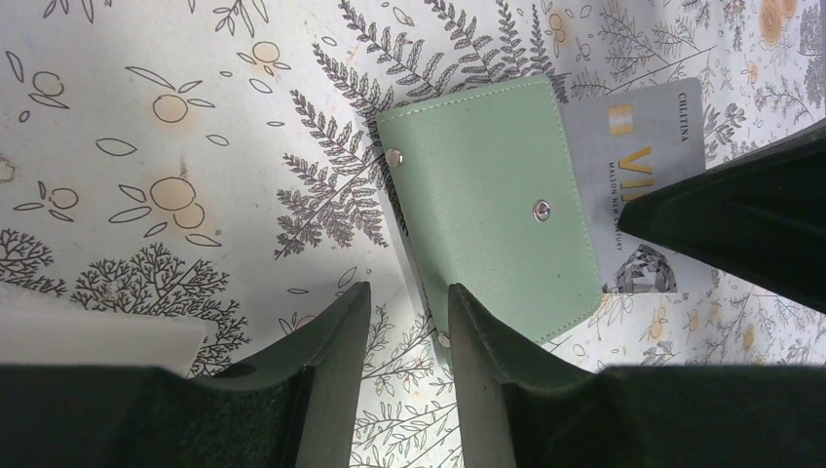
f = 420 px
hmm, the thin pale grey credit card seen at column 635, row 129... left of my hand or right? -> Right.
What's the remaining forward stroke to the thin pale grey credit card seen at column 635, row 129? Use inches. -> Approx. 2.3 inches.
